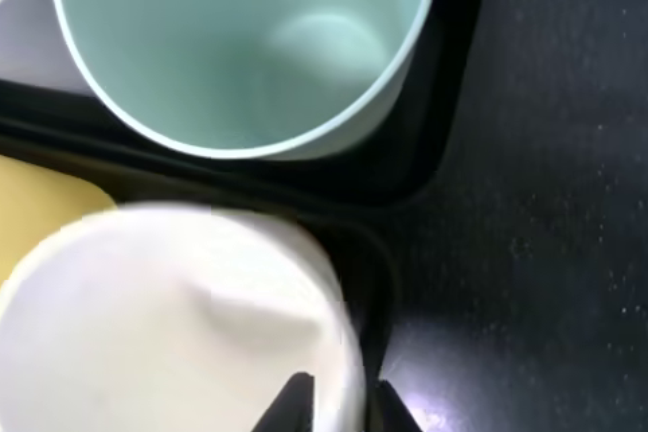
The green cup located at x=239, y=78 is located 119 millimeters from the end effector's fingertips.
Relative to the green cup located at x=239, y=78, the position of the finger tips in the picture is lower.
